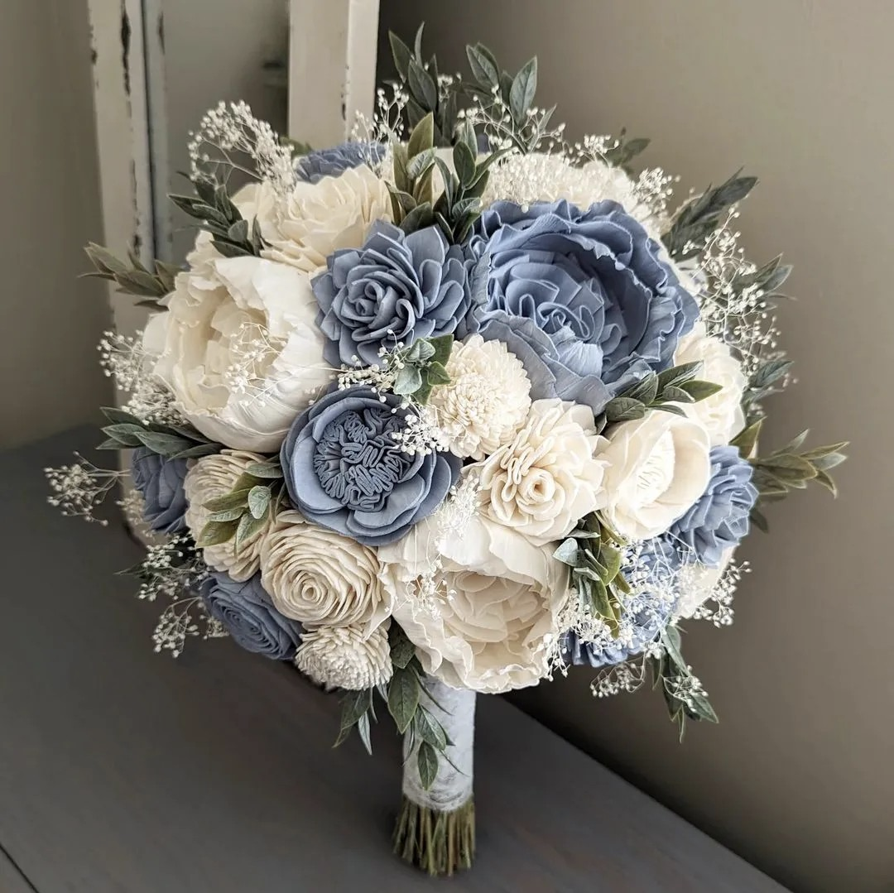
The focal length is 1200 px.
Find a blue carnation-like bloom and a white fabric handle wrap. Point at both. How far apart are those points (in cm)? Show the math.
Blue carnation-like bloom: pixel (579, 298), depth ~ 47.3 cm
White fabric handle wrap: pixel (459, 752), depth ~ 59.5 cm
Difference in the image plane ~ 21.6 cm
Depth difference = 59.5 - 47.3 = 12.2 cm
Straight-line distance = sqrt(difference in the image plane**2 + depth difference**2) = sqrt(21.6**2 + 12.2**2) = 24.8 cm
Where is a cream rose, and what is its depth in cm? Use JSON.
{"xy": [239, 348], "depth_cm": 46.9}
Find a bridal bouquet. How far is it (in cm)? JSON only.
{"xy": [449, 417], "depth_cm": 45.5}
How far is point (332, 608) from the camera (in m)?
0.47
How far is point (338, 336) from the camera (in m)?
0.46
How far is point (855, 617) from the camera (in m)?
0.61
